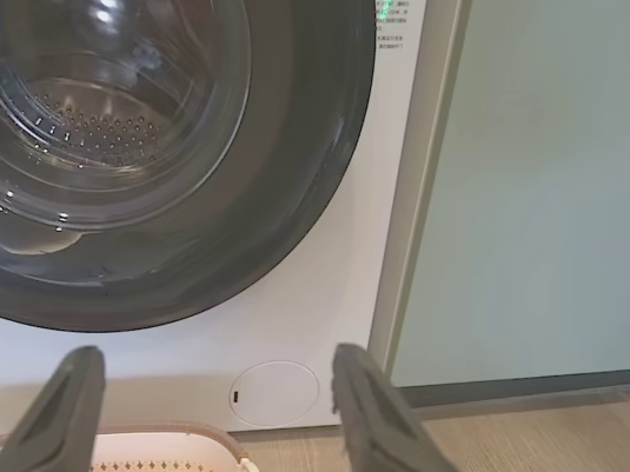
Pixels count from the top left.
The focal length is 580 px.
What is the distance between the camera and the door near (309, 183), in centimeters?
52.2 centimeters, roughly.
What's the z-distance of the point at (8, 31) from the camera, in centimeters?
Its depth is about 47.2 centimeters.
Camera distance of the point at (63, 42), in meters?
Close to 0.487 meters.
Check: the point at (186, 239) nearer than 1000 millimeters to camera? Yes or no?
yes
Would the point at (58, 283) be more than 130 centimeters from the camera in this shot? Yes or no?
no
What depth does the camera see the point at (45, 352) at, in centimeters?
Estimated at 60.1 centimeters.
